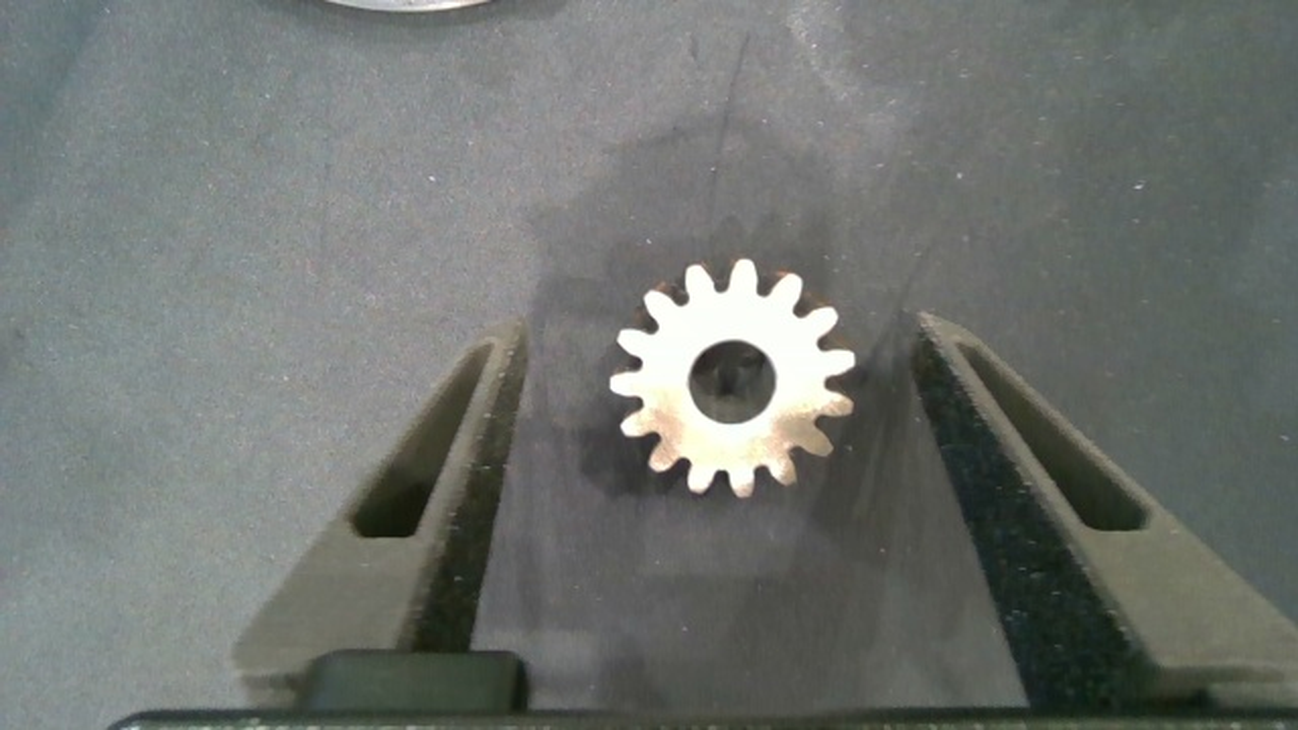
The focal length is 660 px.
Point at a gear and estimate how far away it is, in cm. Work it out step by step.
Position in the image: (733, 315)
Opposite edges: (728, 477), (738, 262)
Size in pixels = sqrt((738 - 728)^2 + (477 - 262)^2) = 215 px
Physical size: about 4.0 cm
Distance = focal length * physical size / size in pixels = 660 * 4.0 / 215 = 12.3 cm
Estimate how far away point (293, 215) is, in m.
0.137
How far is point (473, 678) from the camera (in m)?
0.060
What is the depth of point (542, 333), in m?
0.139
